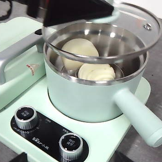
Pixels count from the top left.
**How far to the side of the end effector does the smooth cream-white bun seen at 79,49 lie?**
1.5 centimetres to the right.

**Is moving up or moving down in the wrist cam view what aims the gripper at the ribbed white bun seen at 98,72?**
Up.

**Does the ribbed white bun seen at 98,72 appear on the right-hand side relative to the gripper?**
Yep.

